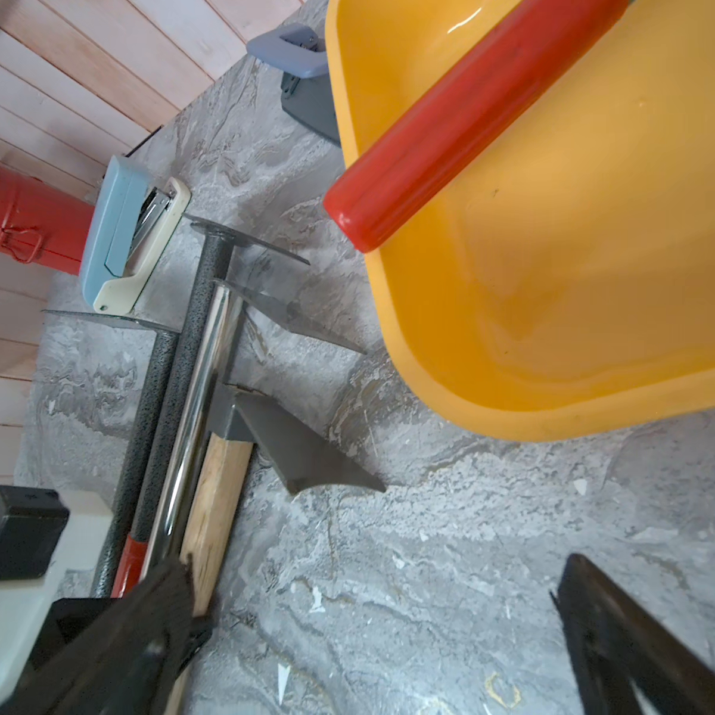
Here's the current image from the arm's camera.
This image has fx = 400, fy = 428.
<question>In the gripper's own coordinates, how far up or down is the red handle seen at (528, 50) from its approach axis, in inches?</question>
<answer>Around 4.4 in up, I think.</answer>
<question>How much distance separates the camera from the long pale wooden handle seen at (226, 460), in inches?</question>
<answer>About 10.2 in from the camera.</answer>
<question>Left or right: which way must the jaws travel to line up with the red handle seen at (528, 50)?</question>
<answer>From what I can see, right.</answer>
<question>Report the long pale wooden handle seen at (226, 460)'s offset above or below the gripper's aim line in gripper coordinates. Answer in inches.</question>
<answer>The TCP, moving up or down in the gripper's frame to center on the long pale wooden handle seen at (226, 460), needs to go 3.4 in down.</answer>
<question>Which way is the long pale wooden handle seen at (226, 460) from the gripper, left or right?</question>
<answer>Left for the long pale wooden handle seen at (226, 460).</answer>
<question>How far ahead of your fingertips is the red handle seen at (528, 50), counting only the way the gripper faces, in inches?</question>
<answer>Still 3.4 in.</answer>
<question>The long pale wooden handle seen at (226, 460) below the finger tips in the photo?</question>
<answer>No.</answer>
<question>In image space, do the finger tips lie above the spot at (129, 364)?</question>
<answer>No.</answer>
